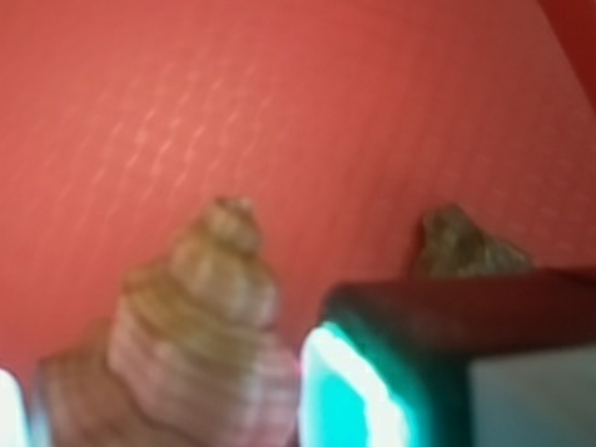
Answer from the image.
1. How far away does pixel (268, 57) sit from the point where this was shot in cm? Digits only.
18.9
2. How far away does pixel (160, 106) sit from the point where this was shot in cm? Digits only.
18.5
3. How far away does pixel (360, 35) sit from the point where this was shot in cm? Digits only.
19.3
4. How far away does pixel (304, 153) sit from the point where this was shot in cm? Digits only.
19.2
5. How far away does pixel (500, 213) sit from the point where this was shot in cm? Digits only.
20.1
